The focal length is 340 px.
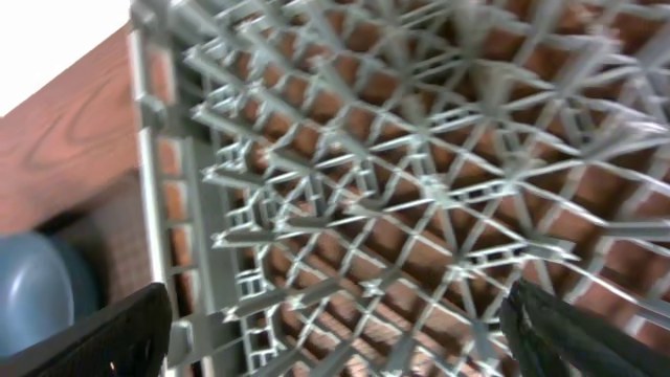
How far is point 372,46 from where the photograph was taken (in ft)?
1.029

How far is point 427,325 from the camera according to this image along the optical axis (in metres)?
0.277

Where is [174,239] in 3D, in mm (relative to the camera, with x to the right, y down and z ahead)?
(-134, 44, 288)

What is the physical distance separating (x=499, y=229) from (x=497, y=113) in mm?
91

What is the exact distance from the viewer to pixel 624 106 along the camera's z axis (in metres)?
0.239

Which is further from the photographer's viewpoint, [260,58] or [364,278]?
[260,58]

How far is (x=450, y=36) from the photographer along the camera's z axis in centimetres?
29.0

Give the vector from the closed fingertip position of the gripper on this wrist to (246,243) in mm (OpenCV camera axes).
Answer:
(-70, 11, 184)

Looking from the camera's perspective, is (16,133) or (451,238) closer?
(451,238)

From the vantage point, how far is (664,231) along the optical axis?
20.6 cm

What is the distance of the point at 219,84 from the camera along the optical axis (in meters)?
0.372

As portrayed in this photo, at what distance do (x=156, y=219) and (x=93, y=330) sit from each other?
221mm

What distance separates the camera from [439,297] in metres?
0.267

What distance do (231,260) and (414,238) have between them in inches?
6.82

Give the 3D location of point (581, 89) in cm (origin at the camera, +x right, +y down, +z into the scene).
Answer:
(18.5, -7.2, 24.9)

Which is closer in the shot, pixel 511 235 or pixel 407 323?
pixel 511 235

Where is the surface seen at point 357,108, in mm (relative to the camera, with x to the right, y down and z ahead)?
(24, -72, 313)

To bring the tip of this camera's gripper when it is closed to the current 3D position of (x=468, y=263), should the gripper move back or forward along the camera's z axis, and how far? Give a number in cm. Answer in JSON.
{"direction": "forward", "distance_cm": 16.8}

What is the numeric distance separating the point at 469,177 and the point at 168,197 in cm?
32.0

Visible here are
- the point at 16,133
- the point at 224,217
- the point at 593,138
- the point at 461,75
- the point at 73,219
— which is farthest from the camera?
the point at 16,133

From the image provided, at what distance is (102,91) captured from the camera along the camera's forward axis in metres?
0.448

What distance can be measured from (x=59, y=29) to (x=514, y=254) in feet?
1.852

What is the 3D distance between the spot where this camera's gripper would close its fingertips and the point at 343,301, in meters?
0.223

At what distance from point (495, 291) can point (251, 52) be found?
0.318 meters

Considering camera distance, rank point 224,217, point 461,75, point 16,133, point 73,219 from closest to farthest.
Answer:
1. point 461,75
2. point 224,217
3. point 73,219
4. point 16,133

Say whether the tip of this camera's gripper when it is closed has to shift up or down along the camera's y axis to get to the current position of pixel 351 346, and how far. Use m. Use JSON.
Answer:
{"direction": "down", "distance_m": 0.096}

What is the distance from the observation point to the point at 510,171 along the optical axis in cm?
25.9
